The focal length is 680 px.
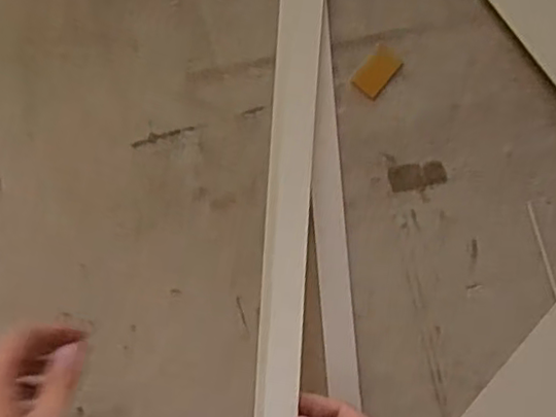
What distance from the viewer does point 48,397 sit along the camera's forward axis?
444 millimetres

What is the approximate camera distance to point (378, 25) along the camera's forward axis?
1.930ft

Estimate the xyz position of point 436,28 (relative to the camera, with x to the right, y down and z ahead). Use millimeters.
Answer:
(137, -157, 591)

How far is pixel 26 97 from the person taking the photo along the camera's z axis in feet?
1.840

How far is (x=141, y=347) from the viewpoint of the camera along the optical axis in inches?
21.37

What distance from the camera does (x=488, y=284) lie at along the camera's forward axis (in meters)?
0.568

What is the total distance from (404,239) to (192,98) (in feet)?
0.695

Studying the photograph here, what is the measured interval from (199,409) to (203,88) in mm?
260

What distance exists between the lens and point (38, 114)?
560 millimetres

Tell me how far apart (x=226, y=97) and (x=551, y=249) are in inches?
12.04

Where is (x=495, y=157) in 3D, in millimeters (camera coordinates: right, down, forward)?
(187, -44, 580)

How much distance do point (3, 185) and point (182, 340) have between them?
18.5 cm

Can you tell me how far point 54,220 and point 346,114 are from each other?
252 mm

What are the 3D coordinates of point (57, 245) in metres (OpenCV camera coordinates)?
(-0.173, 0.029, 0.549)

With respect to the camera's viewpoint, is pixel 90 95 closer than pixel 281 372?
No

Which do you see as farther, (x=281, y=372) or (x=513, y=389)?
(x=513, y=389)

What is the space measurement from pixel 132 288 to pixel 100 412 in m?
0.097

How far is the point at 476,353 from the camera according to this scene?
556mm

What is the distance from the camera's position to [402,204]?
57.3 cm

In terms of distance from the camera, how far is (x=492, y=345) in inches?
21.90
